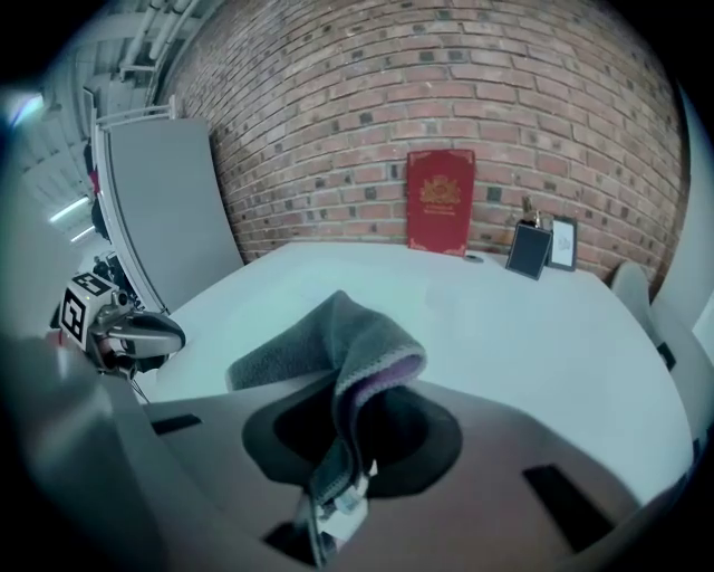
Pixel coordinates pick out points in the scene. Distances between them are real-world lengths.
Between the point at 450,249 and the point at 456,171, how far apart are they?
0.20 meters

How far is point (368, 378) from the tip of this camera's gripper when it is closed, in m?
0.03

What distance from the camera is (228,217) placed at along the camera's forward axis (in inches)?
32.60

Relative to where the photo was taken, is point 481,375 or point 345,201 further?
point 345,201

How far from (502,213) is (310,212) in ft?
2.18

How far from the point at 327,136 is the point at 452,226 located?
487 mm

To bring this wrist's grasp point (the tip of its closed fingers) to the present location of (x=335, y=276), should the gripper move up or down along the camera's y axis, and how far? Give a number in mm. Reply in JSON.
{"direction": "up", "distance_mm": 80}

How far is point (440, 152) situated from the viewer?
1.053 ft

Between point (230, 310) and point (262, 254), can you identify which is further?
point (262, 254)

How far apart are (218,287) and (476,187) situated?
835 millimetres

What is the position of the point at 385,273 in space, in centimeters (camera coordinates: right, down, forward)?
(6.1, -3.4, 39.6)

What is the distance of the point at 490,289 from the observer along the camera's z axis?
292 mm

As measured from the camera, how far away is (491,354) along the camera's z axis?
181 mm

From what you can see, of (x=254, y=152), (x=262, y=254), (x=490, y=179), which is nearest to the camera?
(x=490, y=179)

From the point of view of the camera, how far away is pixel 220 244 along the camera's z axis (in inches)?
28.65

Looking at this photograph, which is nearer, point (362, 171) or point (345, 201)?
point (362, 171)

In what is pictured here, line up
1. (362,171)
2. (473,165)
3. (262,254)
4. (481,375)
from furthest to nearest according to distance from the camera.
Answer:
(262,254) > (362,171) > (473,165) > (481,375)

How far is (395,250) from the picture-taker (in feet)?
1.66

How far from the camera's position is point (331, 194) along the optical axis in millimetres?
552

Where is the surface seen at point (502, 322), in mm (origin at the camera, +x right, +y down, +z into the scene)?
(230, 56, 221)

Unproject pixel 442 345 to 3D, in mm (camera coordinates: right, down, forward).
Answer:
(112, 80, 210)

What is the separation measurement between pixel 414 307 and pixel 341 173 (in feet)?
1.62

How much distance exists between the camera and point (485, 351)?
7.41 inches

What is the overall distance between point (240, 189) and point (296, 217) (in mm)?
403

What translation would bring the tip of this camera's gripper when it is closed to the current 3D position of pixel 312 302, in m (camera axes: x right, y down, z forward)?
(-0.088, -0.023, 0.223)

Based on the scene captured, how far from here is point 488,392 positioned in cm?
14.4

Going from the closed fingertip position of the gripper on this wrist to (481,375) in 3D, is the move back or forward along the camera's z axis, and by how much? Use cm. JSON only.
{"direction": "forward", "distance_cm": 5.6}
